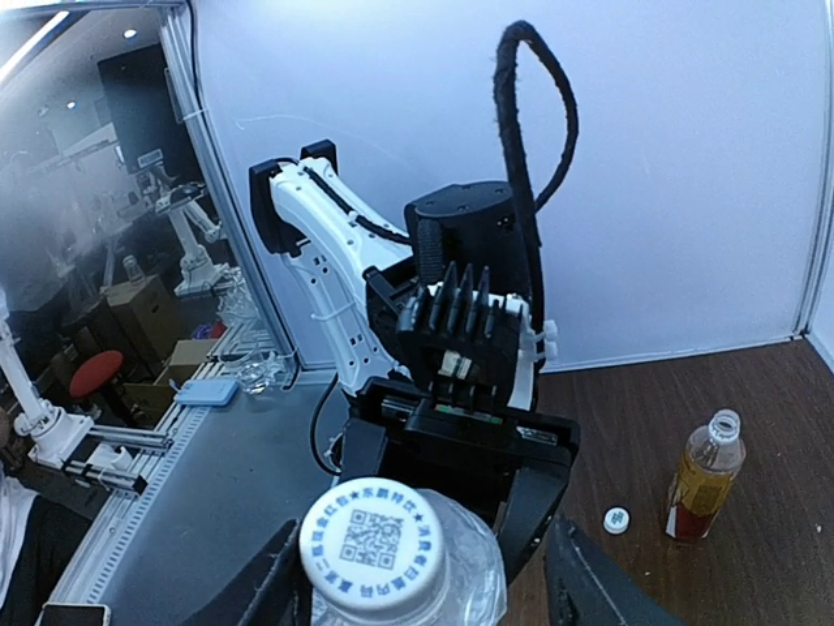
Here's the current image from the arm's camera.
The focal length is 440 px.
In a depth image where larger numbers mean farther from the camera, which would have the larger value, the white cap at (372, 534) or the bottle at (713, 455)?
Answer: the bottle
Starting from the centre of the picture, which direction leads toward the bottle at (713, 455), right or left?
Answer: right
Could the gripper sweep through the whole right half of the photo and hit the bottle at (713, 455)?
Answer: yes
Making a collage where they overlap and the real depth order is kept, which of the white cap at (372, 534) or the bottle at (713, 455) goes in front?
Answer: the white cap
